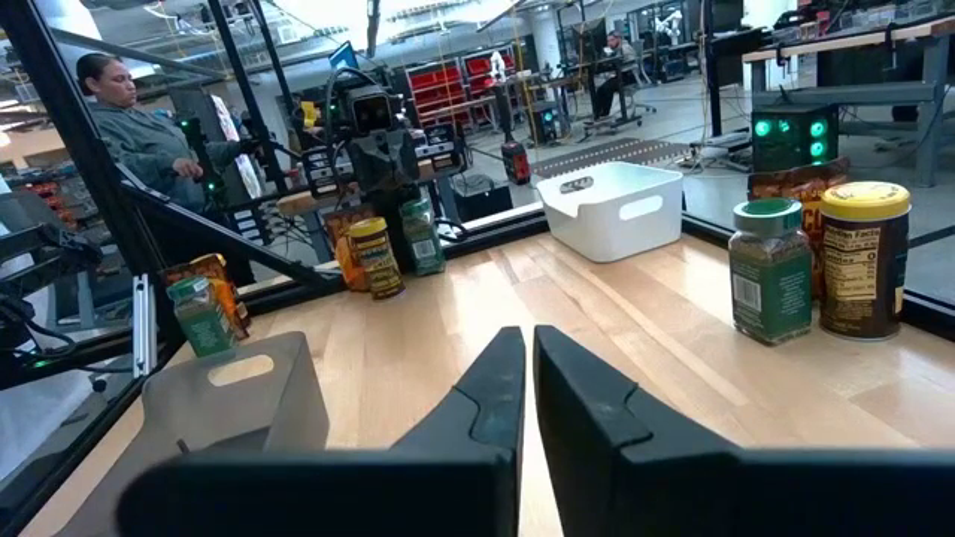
Query: Is the robot hand farther left than the lid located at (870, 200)?
A: Yes B: No
Result: A
Query: is the robot's hand on the left or right of the green-lidded jar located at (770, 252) in this shot?
A: left B: right
Result: A
